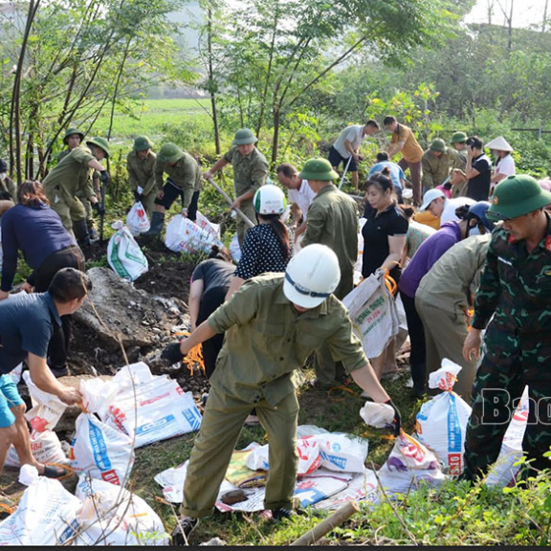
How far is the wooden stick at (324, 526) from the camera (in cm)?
335.7
